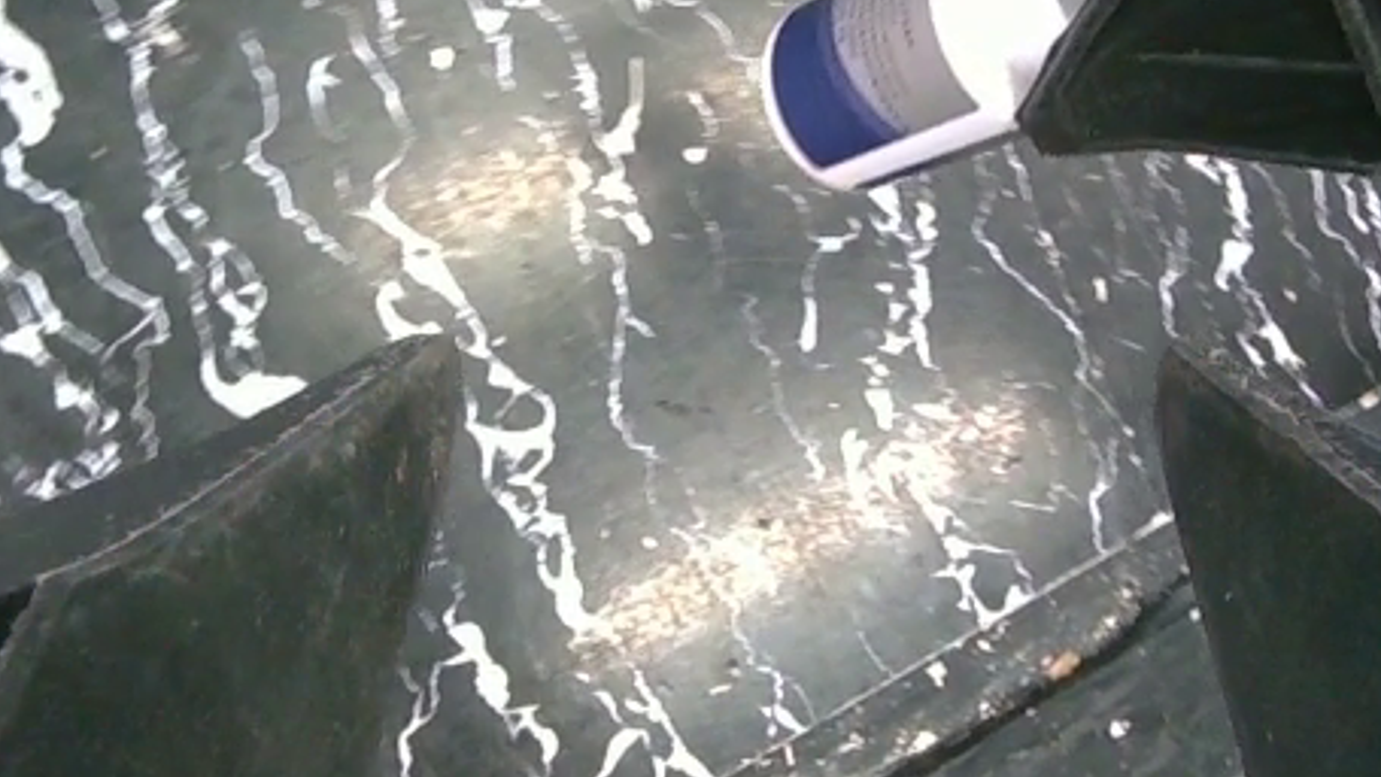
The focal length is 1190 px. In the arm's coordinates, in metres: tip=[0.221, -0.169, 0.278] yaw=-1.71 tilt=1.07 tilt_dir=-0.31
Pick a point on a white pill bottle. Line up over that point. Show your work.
White pill bottle: pixel (899, 74)
Going straight down, the gripper lands at: (570, 402)
Error right in the image ≈ 0.049 m
Error up in the image ≈ 0.069 m
Image right, in the arm's axes = (cos(yaw), sin(yaw)) = (cos(-1.71), sin(-1.71)) = (-0.139, -0.990)
Image up, in the arm's axes = (-sin(yaw), cos(yaw)) = (0.990, -0.139)
Move = error right · image right + error up · image up = 0.049 · (-0.139, -0.990) + 0.069 · (0.990, -0.139) = (0.061, -0.058) m
New position = tip + move = (0.221, -0.169) + (0.061, -0.058) = (0.282, -0.227) m
Distance to move = √(0.061² + (-0.058)²) = 0.084 m
Lined up before moving (within 0.02 m)? 0.084 ≥ 0.02, so no
